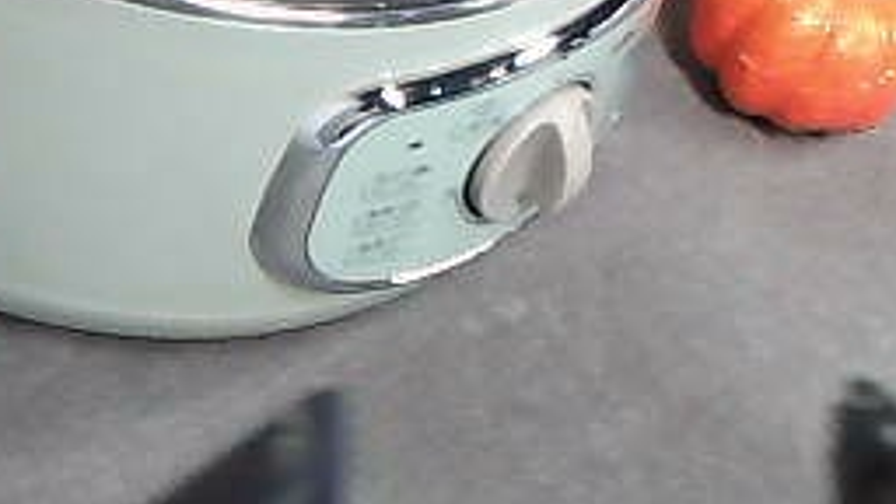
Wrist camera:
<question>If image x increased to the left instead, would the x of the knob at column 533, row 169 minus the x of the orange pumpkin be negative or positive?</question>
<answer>positive</answer>
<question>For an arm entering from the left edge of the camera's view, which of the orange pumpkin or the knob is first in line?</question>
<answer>the knob</answer>
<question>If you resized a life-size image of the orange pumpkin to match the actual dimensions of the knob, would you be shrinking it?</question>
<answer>yes</answer>
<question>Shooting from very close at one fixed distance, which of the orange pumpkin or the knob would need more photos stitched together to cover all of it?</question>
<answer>the orange pumpkin</answer>
